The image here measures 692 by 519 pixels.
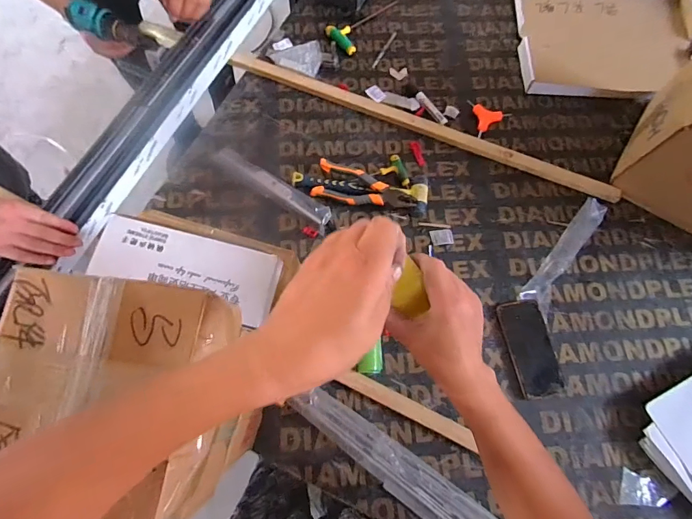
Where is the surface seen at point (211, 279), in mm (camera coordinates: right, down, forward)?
(-163, 25, 481)

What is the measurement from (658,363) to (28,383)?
888mm

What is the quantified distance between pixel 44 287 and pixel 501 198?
2.407 ft

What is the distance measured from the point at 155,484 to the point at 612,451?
679 mm

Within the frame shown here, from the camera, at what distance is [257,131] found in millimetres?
813

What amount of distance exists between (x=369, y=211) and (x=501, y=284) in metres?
0.278

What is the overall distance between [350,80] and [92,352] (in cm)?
75.0

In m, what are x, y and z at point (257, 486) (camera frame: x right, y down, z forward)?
(-0.177, 0.457, 0.800)

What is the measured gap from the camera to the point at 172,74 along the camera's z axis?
0.765m

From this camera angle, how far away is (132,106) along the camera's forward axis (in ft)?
2.454

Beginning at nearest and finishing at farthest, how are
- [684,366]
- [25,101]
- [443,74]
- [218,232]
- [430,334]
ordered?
1. [430,334]
2. [218,232]
3. [684,366]
4. [443,74]
5. [25,101]

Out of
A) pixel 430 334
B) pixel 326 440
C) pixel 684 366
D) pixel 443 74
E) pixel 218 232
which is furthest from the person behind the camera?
pixel 443 74

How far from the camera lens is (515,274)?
0.737m

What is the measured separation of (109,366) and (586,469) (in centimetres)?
69.3

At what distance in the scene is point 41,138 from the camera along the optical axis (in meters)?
1.740

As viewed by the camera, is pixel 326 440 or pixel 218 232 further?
pixel 326 440

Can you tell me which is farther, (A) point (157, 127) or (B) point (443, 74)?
(B) point (443, 74)

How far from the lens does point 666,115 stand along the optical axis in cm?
72.0

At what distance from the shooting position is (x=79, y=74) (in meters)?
1.807

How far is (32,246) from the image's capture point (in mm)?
618

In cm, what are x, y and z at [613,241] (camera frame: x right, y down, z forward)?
(51.6, -3.4, 76.8)

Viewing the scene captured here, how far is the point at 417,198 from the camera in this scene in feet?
2.481

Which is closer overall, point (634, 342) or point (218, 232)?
point (218, 232)
